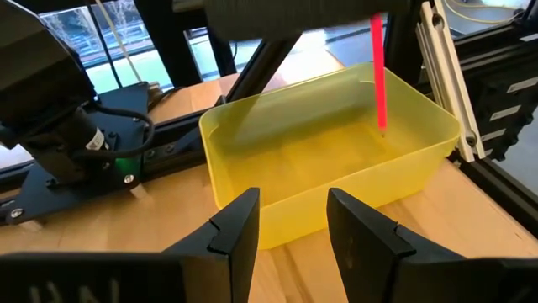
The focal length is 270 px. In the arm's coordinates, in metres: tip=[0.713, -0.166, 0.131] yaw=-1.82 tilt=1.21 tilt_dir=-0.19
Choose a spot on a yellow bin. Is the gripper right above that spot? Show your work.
Yellow bin: at (336, 160)
Where the gripper would land: below the picture
Error right in the picture ≈ 0.040 m
Error up in the picture ≈ 0.135 m
Picture right, in the arm's axes = (cos(yaw), sin(yaw)) = (cos(-1.82), sin(-1.82)) = (-0.247, -0.969)
Picture up, in the arm's axes = (-sin(yaw), cos(yaw)) = (0.969, -0.247)
Move = error right × picture right + error up × picture up = 0.040 × (-0.247, -0.969) + 0.135 × (0.969, -0.247) = (0.121, -0.072) m
Goal = tip + move = (0.713, -0.166) + (0.121, -0.072) = (0.834, -0.238) m
Distance to move = √(0.121² + (-0.072)²) = 0.141 m
Lined up (within 0.02 m)? 0.141 ≥ 0.02, so no
